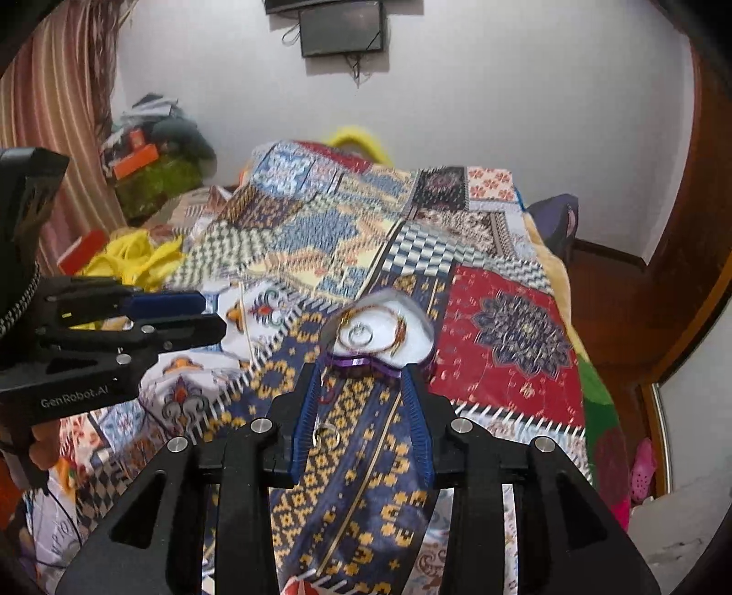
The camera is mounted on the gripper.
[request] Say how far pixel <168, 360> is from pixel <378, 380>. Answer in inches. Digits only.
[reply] 7.8
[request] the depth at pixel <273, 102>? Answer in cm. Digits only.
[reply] 118.4
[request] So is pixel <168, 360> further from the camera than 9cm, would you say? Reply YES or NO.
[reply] YES.
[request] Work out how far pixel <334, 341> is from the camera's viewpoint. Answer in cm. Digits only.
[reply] 24.6
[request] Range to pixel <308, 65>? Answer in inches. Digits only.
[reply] 40.0
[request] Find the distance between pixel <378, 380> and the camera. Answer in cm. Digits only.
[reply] 23.4
